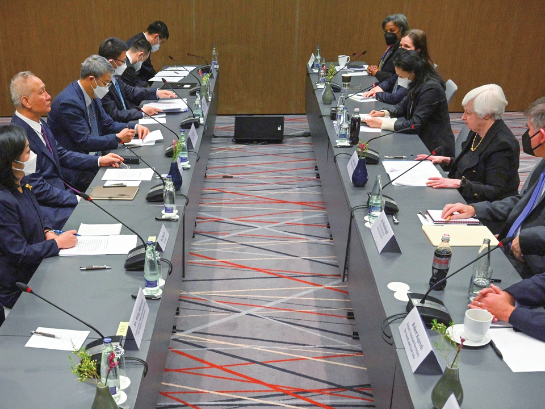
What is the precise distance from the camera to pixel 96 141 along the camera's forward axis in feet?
13.5

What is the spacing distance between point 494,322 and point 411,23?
589cm

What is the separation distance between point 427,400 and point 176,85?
15.1ft

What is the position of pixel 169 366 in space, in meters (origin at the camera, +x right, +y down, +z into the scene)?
(-0.56, 0.89, 3.09)

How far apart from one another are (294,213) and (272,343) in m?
1.77

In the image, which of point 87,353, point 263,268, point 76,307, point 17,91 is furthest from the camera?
point 263,268

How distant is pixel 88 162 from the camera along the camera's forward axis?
3.86m

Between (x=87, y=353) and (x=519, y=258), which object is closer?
(x=87, y=353)

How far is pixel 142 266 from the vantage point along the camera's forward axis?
8.34 feet

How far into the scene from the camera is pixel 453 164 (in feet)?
12.4

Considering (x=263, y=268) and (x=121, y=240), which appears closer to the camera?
(x=121, y=240)

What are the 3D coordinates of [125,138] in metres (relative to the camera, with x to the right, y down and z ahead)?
(-1.08, -0.48, 4.15)

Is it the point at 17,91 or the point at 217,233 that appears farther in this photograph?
the point at 217,233

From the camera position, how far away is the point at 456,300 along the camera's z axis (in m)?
2.34

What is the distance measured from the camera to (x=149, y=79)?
20.4 ft

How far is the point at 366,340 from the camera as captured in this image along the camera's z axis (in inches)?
114

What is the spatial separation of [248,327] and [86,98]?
6.85ft

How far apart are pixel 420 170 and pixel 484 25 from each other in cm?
459

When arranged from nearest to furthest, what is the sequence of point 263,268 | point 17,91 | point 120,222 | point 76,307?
point 76,307 < point 120,222 < point 17,91 < point 263,268

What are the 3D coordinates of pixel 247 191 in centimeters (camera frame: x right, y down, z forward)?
(-24, -13, 532)

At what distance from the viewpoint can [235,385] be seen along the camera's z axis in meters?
2.96

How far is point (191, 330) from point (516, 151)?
224 cm

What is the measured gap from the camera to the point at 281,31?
23.8 ft
